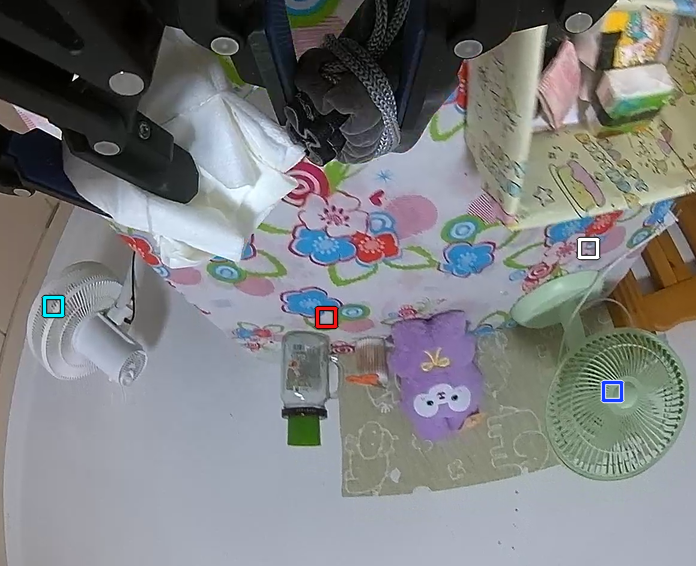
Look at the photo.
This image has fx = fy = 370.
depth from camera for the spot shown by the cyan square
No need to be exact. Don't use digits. Fifty-six centimetres
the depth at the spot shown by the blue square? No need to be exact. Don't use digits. Thirty-seven centimetres
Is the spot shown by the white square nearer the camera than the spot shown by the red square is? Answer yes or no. Yes
